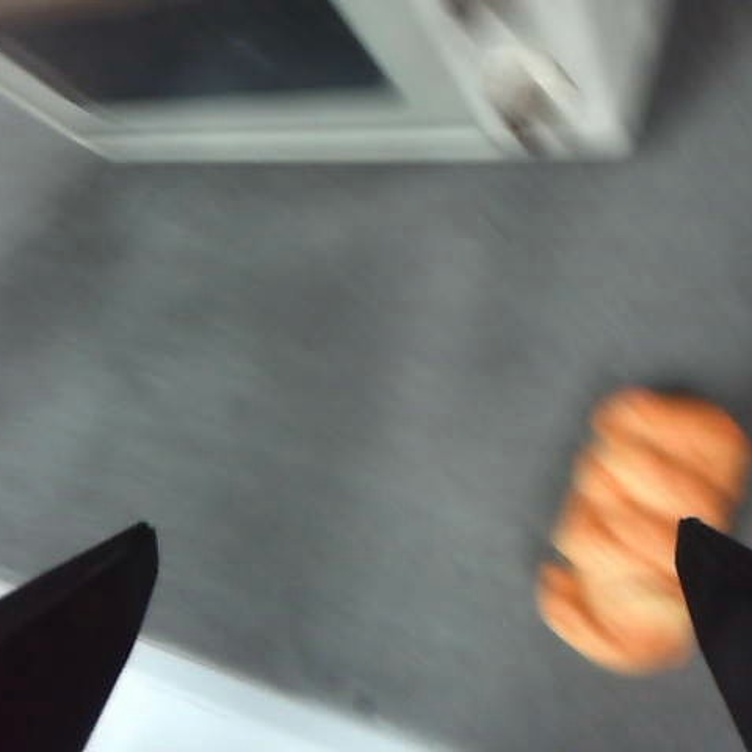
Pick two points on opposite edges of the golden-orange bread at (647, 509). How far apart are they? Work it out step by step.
True size ≈ 11.2 cm
Edges: (597, 663), (684, 398)
Apparent size = √((684 − 597)² + (663 − 398)²) = 279 px
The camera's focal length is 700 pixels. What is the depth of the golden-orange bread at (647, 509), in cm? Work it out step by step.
Distance = focal length × true size ÷ apparent size = 700 × 11.2 ÷ 279 = 28.1 cm
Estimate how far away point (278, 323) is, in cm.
40.7
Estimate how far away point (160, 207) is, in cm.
47.2
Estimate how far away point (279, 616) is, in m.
0.36
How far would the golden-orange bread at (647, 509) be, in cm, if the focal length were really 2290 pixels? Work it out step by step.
Distance = focal length × true size ÷ apparent size = 2290 × 11.2 ÷ 279 = 91.9 cm
